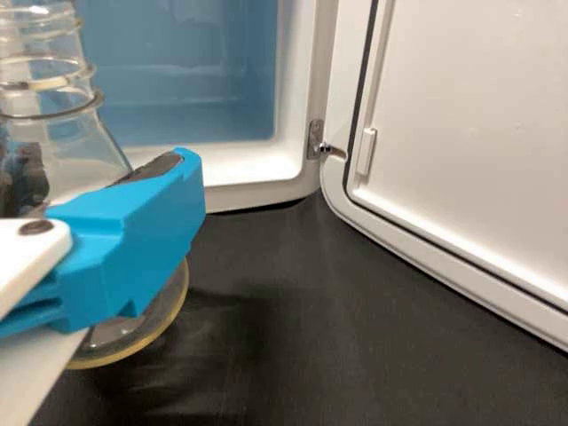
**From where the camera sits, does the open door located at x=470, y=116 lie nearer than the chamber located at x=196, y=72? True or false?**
true

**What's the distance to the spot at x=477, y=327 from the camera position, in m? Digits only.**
0.235

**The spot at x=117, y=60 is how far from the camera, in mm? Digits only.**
445

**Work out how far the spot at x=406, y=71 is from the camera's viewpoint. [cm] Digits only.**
24.1

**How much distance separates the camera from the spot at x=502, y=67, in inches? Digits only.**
7.9

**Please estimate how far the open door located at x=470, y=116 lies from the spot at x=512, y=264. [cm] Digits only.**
8.9

